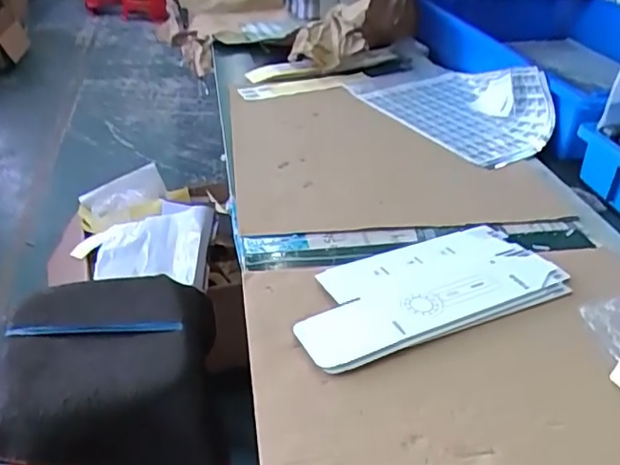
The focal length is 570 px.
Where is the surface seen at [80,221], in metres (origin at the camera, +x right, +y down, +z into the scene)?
(-0.607, -0.029, 1.479)

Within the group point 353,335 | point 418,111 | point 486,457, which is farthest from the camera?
point 418,111

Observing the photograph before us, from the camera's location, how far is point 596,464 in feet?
1.43

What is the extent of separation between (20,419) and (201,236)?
671mm

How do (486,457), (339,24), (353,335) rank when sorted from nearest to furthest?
(486,457) → (353,335) → (339,24)

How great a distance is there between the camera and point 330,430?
0.44 metres

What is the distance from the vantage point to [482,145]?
89.3 cm

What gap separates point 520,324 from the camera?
1.813ft

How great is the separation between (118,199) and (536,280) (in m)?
1.20

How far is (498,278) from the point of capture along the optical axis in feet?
1.94

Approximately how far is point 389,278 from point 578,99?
445 mm

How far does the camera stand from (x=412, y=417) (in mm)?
457

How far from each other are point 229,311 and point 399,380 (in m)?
0.80

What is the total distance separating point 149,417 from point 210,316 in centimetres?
27.9

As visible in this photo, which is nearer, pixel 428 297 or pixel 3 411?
pixel 428 297

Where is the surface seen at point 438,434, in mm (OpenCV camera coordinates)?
(98, 154, 445)

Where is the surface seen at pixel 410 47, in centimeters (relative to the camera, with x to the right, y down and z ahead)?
(20.8, -38.7, 121.2)

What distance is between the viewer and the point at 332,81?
1076mm

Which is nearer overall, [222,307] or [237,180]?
[237,180]

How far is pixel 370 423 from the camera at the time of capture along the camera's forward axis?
0.45m

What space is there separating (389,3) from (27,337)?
93.2 cm

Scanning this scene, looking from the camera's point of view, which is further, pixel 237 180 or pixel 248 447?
pixel 248 447

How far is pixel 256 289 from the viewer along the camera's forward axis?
0.59m
